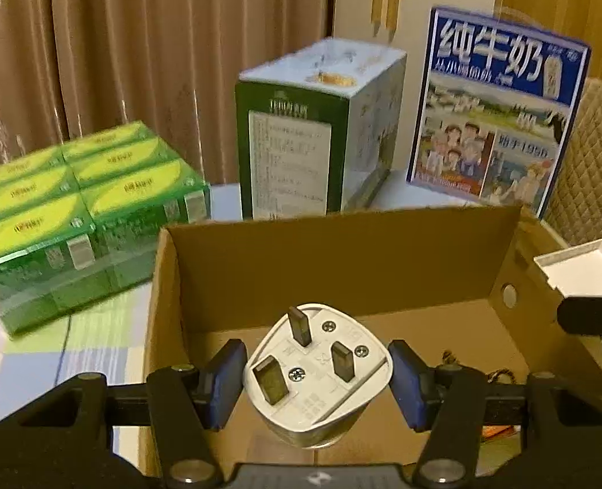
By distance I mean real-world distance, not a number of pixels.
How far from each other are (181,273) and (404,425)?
228 millimetres

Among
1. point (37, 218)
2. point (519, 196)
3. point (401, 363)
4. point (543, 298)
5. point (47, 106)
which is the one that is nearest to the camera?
point (401, 363)

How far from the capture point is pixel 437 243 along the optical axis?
0.381m

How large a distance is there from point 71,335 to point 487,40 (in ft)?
2.005

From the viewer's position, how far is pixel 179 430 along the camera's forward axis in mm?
73

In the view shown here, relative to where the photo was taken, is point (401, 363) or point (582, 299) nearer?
point (401, 363)

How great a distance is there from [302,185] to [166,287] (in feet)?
0.698

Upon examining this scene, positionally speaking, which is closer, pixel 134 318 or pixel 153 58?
pixel 134 318

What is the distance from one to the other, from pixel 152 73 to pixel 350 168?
3.490ft

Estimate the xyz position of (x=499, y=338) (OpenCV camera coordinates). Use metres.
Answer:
(0.207, 0.098, 0.406)

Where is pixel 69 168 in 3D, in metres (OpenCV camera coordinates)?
(-0.289, -0.095, 0.472)

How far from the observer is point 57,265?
1.215 ft

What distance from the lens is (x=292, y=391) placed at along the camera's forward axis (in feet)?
0.420

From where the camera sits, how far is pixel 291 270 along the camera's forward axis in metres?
0.371

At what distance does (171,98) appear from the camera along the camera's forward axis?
1279 millimetres

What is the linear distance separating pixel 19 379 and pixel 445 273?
439mm

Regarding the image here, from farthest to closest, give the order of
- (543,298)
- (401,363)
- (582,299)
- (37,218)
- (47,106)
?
(47,106), (37,218), (543,298), (582,299), (401,363)

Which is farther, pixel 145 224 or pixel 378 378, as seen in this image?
pixel 145 224

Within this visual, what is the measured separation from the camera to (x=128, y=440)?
309mm

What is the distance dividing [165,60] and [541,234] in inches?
48.22

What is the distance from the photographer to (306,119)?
16.07 inches

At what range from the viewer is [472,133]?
1.856ft

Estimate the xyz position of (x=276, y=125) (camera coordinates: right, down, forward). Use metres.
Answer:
(-0.026, -0.122, 0.426)
